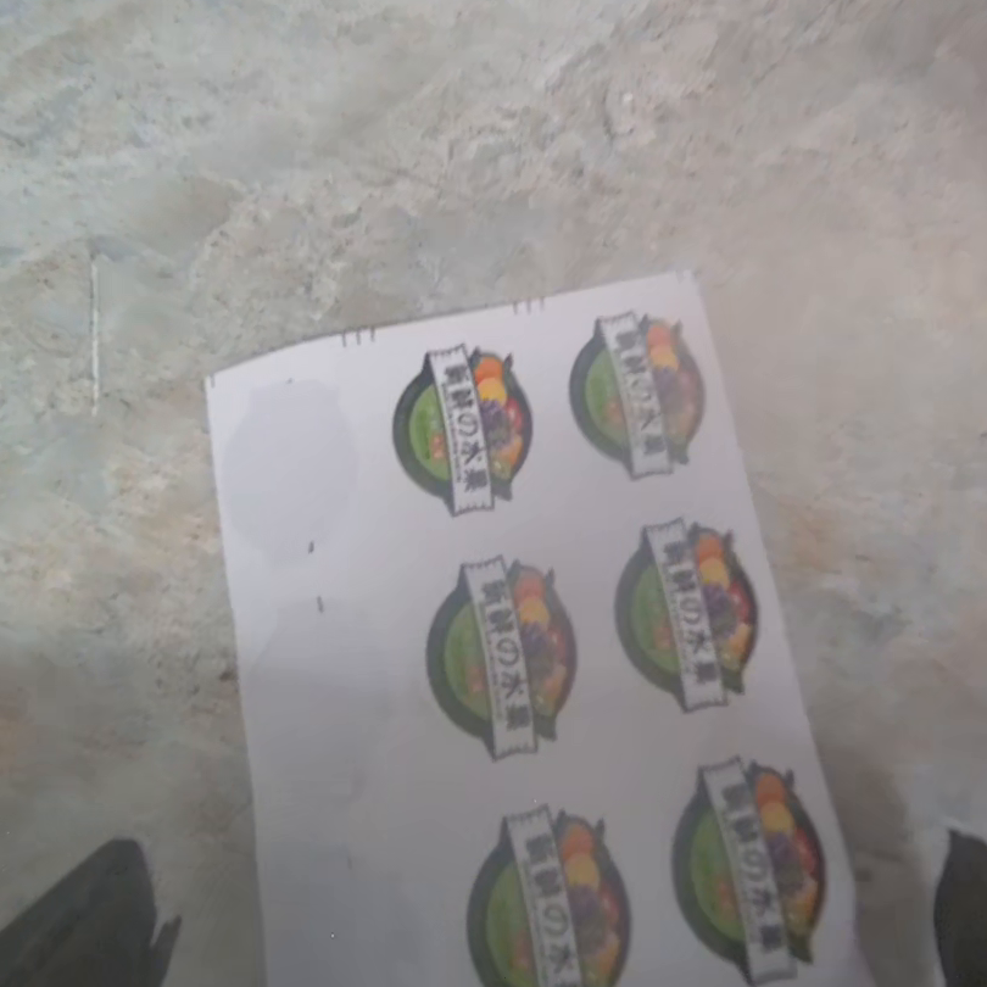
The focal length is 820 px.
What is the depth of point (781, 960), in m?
0.098
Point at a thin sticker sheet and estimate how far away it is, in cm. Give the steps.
Pixel: (562, 899)
Opposite edges: (253, 781), (796, 681)
Size in pixels = √((796 - 253)² + (781 - 681)²) = 552 px
True size ≈ 7.1 cm
Depth = focal length × true size / size in pixels = 820 × 7.1 / 552 = 10.5 cm
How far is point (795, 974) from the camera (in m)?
0.097
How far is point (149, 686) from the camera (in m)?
0.110
